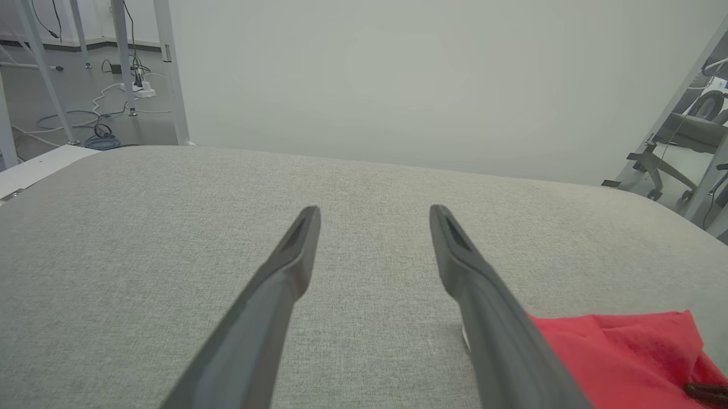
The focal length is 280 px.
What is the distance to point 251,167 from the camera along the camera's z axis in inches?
15.00

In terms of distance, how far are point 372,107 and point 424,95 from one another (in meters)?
0.121

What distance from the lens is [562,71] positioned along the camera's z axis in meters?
0.616

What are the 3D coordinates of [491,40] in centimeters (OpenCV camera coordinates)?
(27.0, -32.5, 57.4)

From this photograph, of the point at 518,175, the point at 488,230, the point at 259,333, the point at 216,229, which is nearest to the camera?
the point at 259,333

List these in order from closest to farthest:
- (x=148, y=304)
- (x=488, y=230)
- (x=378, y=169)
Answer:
(x=148, y=304)
(x=488, y=230)
(x=378, y=169)

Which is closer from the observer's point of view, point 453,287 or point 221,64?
point 453,287

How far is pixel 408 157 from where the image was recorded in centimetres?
72.0

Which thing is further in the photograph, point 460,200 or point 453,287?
point 460,200

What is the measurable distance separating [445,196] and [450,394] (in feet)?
0.821

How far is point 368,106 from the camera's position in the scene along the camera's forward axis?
642 millimetres

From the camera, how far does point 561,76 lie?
0.621 metres

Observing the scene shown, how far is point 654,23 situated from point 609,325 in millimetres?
727

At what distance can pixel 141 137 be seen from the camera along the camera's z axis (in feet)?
3.869

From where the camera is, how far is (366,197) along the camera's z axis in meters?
0.353

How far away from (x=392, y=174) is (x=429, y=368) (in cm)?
28.1

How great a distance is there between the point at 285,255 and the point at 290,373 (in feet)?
0.461

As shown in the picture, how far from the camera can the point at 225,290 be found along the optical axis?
216mm

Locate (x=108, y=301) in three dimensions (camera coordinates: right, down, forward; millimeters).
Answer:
(-188, 79, 195)

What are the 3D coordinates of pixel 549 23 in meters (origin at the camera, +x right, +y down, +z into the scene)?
(0.386, -0.357, 0.559)

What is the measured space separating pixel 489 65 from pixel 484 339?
675 mm

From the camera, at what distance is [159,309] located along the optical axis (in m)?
0.196

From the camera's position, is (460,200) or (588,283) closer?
(588,283)
